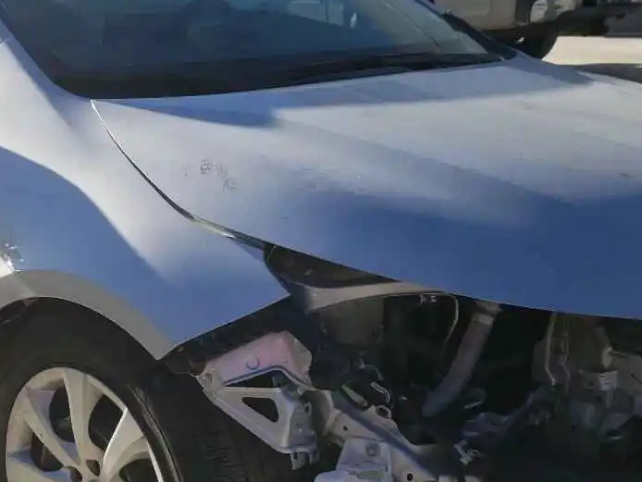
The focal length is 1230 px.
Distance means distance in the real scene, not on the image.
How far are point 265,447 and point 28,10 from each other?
1.20 m

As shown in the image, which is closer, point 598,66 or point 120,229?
point 120,229

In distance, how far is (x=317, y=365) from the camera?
2.30 metres

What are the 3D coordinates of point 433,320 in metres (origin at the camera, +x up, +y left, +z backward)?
(-0.17, -0.23, -2.61)

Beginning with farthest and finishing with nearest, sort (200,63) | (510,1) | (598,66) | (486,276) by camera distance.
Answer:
(598,66) > (510,1) > (200,63) > (486,276)

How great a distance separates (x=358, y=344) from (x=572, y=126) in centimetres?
71

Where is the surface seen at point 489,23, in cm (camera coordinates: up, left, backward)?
(183, -141, -1074)

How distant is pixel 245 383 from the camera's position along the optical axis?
2.27 metres

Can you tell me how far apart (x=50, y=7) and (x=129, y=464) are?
3.65ft

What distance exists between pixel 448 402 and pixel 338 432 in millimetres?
250

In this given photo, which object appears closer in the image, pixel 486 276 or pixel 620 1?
pixel 486 276

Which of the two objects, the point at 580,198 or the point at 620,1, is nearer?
the point at 580,198

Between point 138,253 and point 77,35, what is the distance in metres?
0.75

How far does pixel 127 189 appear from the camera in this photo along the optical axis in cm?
240

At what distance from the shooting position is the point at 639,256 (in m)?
2.26

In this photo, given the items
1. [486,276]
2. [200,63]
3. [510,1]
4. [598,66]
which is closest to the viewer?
[486,276]

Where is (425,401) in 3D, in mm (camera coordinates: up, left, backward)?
(-314, -203, -2419)

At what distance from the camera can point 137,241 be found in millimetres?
2327

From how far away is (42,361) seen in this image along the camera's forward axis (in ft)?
8.22

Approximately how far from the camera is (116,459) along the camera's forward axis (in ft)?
8.07

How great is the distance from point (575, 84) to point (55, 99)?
1393mm

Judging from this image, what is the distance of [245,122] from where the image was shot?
2.54 metres

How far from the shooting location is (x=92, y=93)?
8.60 feet
